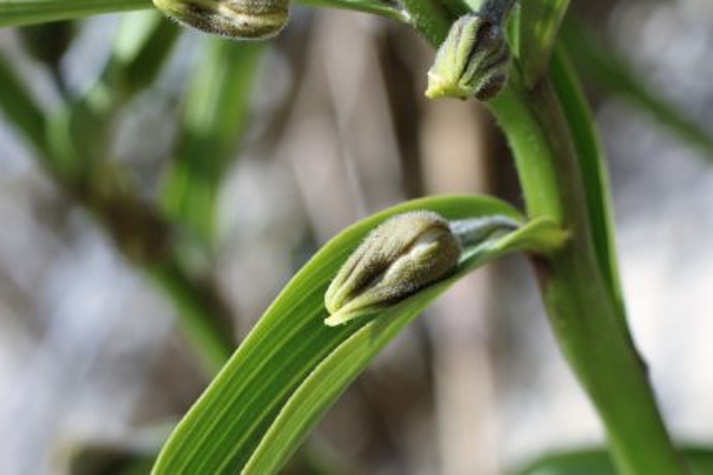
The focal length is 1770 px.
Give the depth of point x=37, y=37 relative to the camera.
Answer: 21.7cm
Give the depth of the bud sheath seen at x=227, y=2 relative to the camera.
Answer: 14.6cm
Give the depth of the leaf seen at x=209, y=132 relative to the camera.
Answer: 25.1cm
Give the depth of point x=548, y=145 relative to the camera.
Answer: 15.6cm
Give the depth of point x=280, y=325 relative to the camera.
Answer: 15.6cm
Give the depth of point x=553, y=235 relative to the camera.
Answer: 16.1cm
